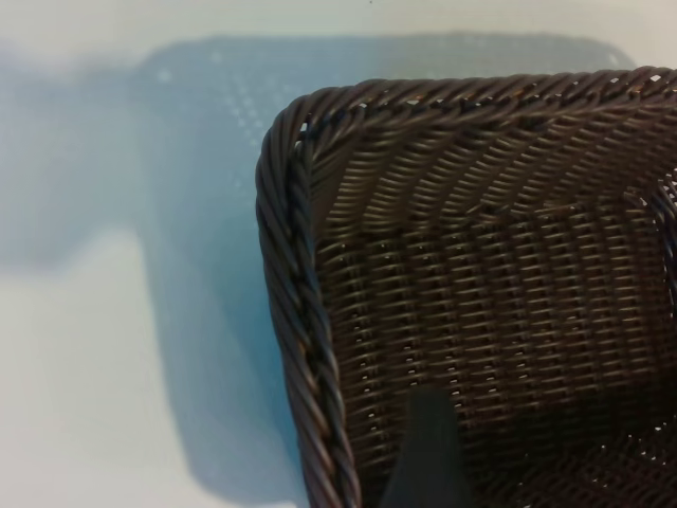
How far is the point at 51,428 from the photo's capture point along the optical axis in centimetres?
11.1

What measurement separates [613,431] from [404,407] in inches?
2.38

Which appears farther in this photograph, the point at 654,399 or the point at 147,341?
the point at 654,399

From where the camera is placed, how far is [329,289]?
133mm

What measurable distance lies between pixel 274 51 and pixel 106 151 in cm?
4.9

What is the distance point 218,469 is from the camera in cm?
12.4

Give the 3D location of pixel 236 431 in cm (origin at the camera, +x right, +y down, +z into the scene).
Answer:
(-2.5, 4.4, 12.6)

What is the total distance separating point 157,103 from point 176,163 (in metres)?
0.015

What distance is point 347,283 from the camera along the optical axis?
0.441ft

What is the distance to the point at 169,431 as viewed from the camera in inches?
4.73

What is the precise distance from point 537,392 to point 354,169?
0.080 meters

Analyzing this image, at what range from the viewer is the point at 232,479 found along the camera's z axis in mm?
125

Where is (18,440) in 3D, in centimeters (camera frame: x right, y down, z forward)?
(-6.4, 4.0, 10.8)

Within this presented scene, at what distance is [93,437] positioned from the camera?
0.374 feet

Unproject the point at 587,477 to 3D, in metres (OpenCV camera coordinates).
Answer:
(0.062, 0.061, 0.142)

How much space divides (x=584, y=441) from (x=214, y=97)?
0.432ft

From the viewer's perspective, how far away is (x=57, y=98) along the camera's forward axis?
119 millimetres

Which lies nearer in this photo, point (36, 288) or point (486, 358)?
point (36, 288)

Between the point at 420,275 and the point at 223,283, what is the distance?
49 mm

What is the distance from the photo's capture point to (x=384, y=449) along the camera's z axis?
13.4cm

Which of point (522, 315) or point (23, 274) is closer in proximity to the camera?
point (23, 274)
